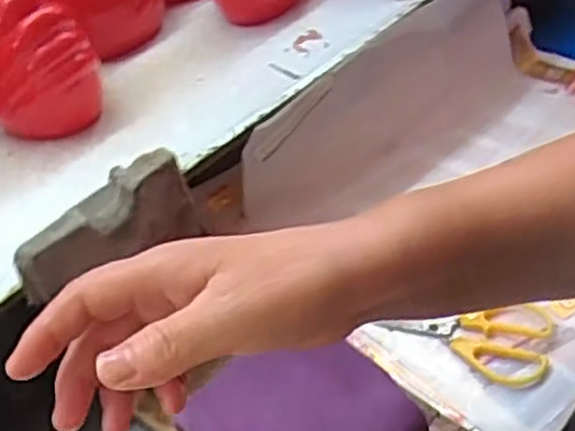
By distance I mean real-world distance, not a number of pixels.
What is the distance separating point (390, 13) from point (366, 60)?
63 mm

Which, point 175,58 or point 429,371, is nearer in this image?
point 429,371

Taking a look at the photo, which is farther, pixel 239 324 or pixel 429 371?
pixel 429 371

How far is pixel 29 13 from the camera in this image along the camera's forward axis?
1.876ft

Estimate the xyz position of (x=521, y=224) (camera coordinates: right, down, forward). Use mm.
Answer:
(115, 4, 360)

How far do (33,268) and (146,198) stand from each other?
0.276 feet

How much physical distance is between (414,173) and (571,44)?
253 mm

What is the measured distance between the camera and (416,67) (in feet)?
2.283

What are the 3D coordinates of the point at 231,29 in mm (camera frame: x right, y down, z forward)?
(-53, -177, 715)

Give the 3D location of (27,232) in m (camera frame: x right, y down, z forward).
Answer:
(-0.186, 0.013, 0.541)

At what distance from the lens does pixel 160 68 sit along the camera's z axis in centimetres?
67.5

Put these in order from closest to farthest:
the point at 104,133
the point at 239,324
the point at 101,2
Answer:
the point at 239,324 < the point at 104,133 < the point at 101,2

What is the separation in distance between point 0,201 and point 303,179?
24.9 cm

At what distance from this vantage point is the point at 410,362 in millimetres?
534

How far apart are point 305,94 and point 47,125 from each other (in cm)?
21.0

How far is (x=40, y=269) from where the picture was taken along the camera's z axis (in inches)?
17.84

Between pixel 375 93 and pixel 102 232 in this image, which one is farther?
pixel 375 93

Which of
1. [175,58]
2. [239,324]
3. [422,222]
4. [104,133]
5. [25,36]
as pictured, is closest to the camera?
[239,324]

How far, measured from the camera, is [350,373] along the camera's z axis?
1.472ft

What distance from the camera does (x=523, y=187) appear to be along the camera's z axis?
0.376 m

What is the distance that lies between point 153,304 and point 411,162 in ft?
1.474

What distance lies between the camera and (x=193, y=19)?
78.6cm

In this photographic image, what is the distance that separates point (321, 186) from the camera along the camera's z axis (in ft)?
2.206
